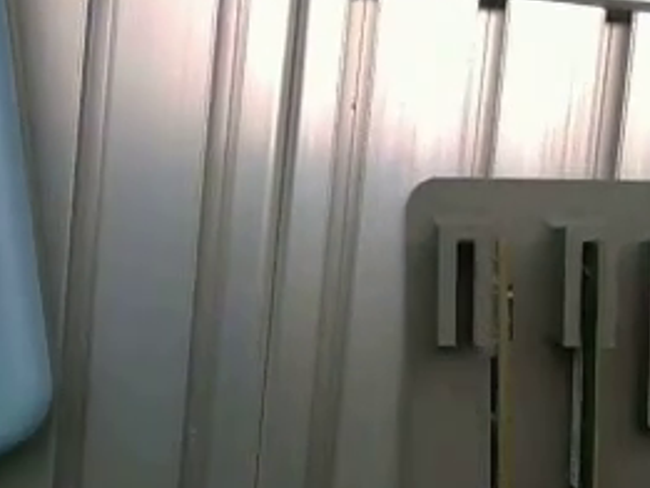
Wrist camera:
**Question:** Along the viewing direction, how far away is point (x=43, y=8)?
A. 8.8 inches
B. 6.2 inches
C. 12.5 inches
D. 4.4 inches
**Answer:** C

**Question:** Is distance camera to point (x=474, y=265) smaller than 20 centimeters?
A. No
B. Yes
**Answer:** A

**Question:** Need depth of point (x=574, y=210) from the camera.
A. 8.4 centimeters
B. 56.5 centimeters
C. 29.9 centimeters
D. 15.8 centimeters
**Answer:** C

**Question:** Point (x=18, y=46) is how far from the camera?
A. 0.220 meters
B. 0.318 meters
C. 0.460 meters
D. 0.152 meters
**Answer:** B

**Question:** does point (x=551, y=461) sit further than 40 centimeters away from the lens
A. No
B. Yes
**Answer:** A

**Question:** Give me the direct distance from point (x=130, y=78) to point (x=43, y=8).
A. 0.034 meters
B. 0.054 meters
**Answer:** A

